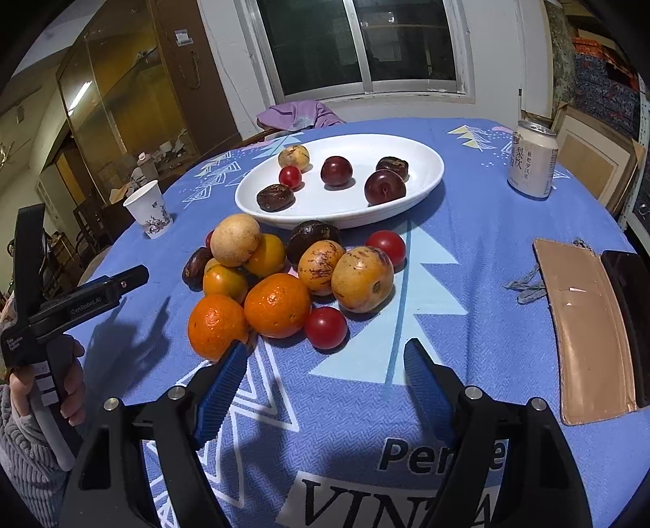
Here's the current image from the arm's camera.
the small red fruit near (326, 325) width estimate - 26 mm
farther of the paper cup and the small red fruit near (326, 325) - The paper cup
